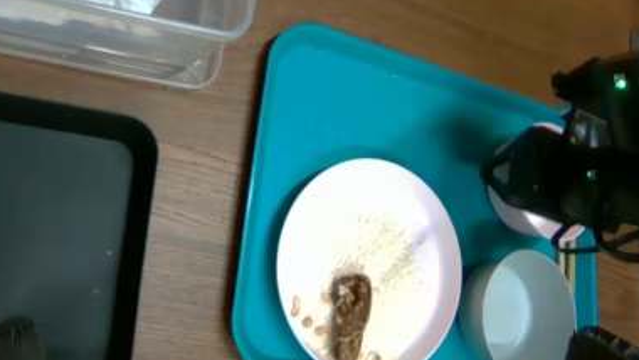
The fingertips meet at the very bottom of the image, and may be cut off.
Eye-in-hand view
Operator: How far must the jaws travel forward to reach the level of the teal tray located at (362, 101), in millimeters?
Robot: 417 millimeters
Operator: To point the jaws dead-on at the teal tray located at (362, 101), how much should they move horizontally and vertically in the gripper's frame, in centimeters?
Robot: right by 5.3 centimeters, then down by 11.3 centimeters
